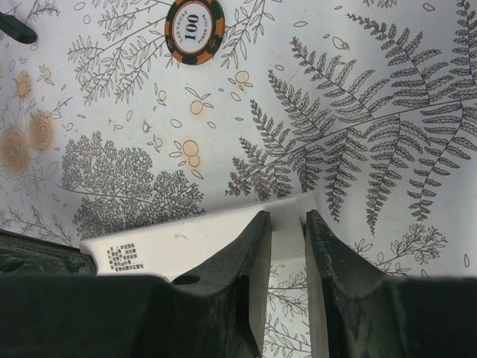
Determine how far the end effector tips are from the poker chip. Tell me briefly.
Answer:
The distance separating the poker chip from the fingertips is 11.8 centimetres.
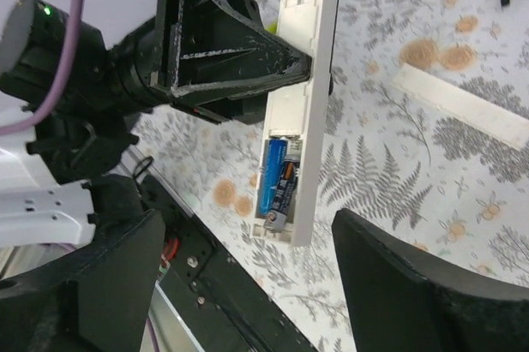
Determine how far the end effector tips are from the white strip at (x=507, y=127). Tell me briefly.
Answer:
The distance separating the white strip at (x=507, y=127) from the fingertips is 33.0 centimetres.
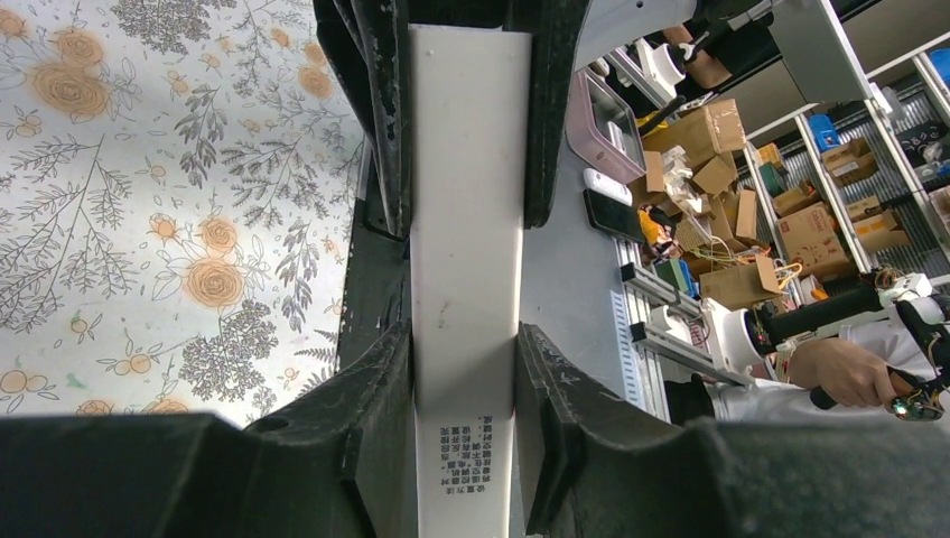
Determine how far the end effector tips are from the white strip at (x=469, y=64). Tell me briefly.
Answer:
The distance separating the white strip at (x=469, y=64) from the fingertips is 7.8 centimetres.
